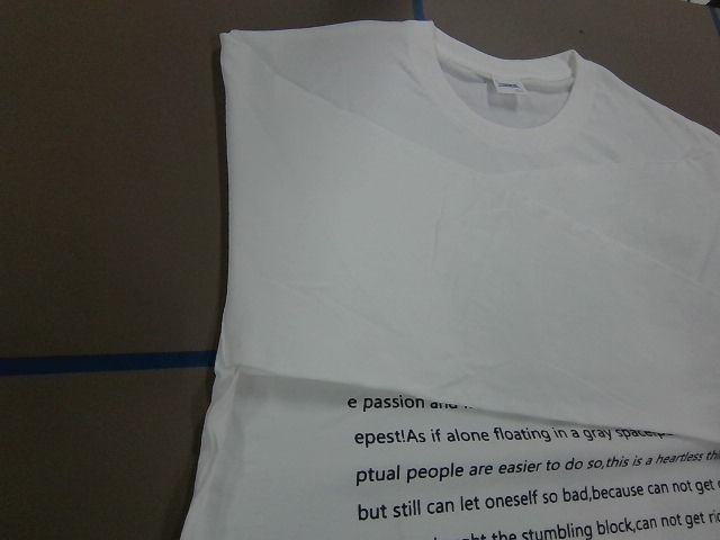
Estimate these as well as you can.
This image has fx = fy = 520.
<question>Compute the depth of the spot at (359, 196) in camera coordinates. (Unit: centimetres) Round it.</question>
<answer>39</answer>
<question>Which is nearest the camera out of the spot at (591, 118) and the spot at (651, 459)?</question>
<answer>spot at (651, 459)</answer>
<question>How far is the spot at (684, 469) beyond the spot at (312, 406) as seen from the camera? (Unit: centimetres) Round it.</question>
<answer>7</answer>
<question>the spot at (17, 331) or the spot at (475, 294) nearer to camera</question>
<answer>spot at (17, 331)</answer>
